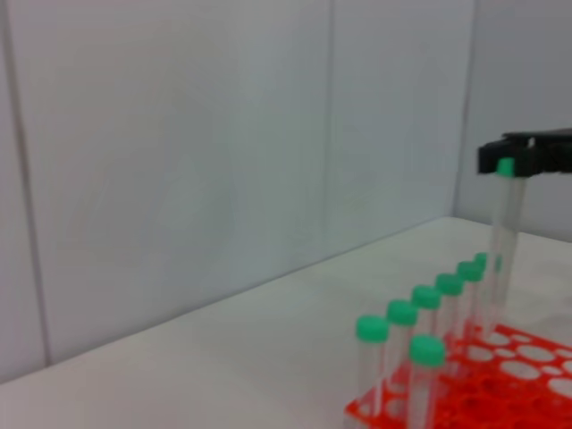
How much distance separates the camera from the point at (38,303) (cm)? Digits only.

49.9

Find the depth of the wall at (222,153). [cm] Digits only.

60.4

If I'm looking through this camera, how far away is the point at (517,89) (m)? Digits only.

0.917

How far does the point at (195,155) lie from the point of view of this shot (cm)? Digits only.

57.8

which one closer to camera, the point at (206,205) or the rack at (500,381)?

rack at (500,381)

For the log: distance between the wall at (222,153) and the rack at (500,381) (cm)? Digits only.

35.7

